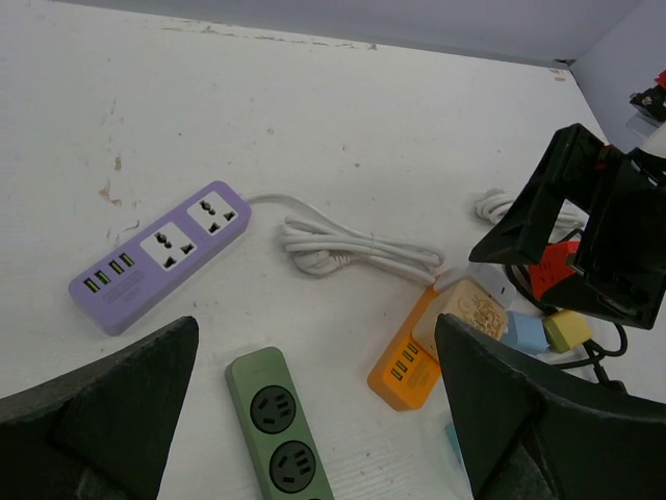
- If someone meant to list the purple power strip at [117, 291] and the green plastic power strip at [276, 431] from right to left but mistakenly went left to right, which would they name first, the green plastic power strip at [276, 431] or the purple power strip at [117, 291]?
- the purple power strip
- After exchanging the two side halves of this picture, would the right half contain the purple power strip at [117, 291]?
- yes
